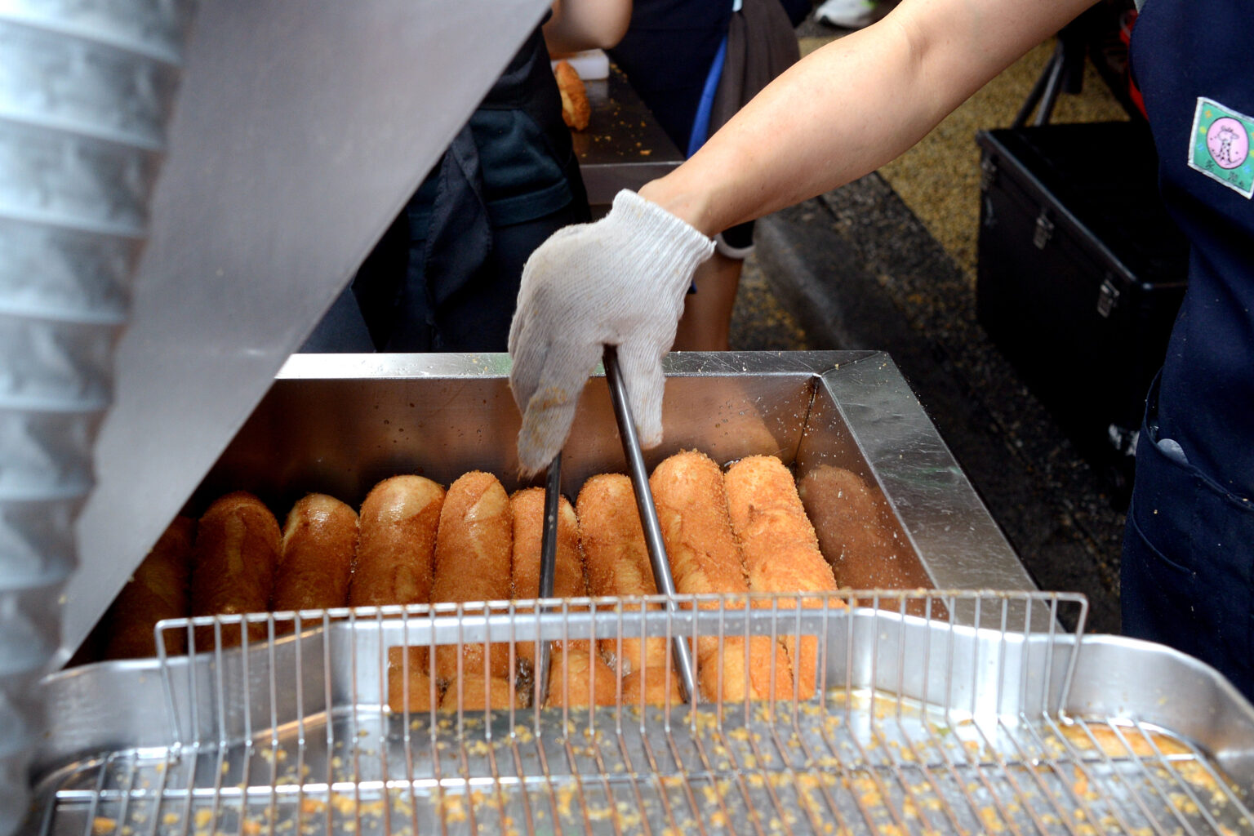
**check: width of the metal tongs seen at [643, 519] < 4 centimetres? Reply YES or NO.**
NO

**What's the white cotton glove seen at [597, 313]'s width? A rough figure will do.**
10 centimetres

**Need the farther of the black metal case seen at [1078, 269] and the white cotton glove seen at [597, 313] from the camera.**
The black metal case is more distant.

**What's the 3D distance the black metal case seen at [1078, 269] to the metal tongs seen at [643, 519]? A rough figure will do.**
It's about 104 centimetres.

